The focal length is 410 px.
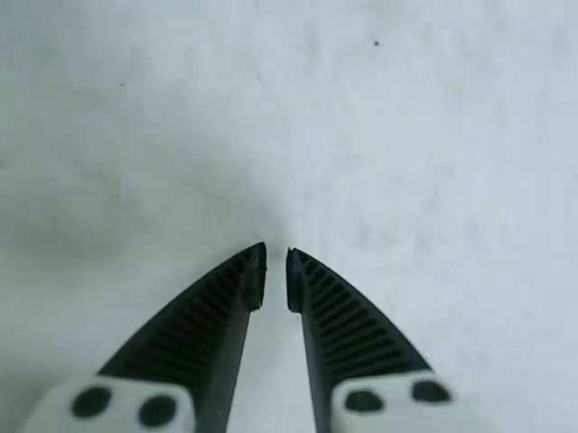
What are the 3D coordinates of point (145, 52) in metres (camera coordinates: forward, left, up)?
(0.123, 0.046, 0.050)

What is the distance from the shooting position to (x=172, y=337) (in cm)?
9.3

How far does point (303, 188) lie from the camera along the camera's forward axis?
14.3 centimetres

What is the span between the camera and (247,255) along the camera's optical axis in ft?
0.416

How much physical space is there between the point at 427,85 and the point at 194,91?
0.076m

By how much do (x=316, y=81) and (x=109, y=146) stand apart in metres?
0.070

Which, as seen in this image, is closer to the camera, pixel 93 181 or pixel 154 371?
pixel 154 371

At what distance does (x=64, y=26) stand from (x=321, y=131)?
0.271 feet

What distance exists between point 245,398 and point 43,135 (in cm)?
12.2

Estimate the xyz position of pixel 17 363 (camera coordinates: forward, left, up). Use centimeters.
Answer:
(15.1, 10.4, -5.5)

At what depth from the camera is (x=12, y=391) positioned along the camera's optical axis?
0.153 metres

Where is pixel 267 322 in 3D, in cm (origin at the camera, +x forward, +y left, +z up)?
(15.8, 1.1, -4.1)

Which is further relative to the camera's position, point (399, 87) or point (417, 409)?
point (399, 87)

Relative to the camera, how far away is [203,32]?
123mm

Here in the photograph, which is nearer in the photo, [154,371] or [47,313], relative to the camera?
[154,371]

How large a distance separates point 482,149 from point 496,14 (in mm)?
44

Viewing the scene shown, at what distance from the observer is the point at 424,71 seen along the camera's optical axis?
135 millimetres

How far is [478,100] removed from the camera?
14.0 cm

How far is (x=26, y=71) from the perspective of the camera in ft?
0.398

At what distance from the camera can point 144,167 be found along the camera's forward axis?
13.4 centimetres

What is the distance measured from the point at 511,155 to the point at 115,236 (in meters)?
0.143
